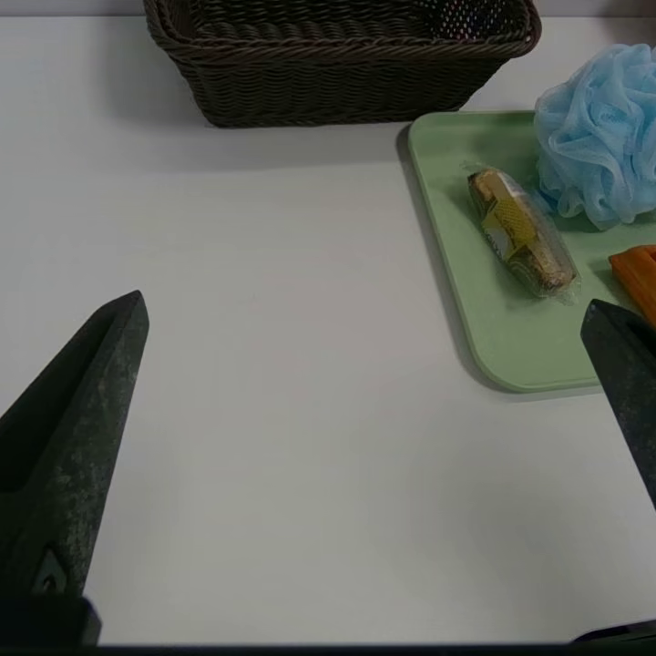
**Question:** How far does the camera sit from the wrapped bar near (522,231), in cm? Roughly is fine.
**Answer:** about 43 cm

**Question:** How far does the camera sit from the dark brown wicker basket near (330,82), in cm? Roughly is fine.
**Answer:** about 46 cm

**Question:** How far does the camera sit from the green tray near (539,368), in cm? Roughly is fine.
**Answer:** about 41 cm

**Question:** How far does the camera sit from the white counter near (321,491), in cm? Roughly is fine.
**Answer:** about 35 cm

